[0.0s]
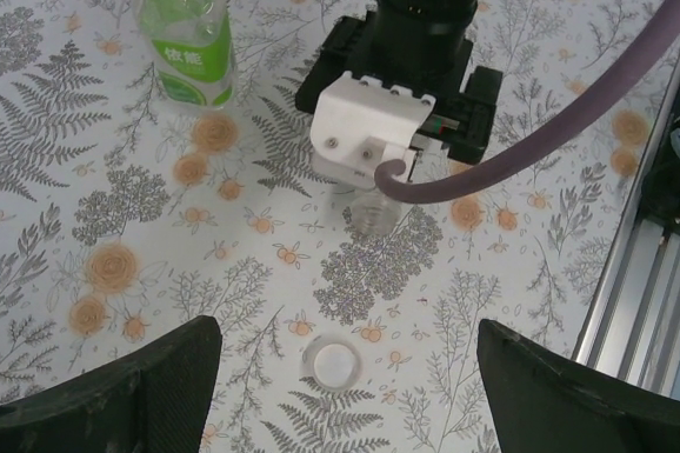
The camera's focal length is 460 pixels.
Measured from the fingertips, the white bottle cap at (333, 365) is 23 cm away.
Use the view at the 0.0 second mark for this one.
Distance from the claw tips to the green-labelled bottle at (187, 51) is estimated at 28 cm.
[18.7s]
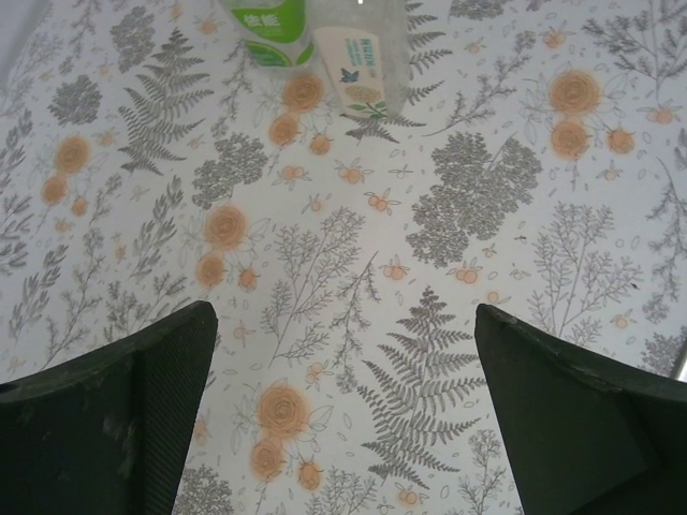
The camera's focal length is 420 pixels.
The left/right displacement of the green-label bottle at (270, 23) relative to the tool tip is 6 cm left.
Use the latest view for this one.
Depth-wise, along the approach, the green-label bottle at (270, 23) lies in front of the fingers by 26 cm.
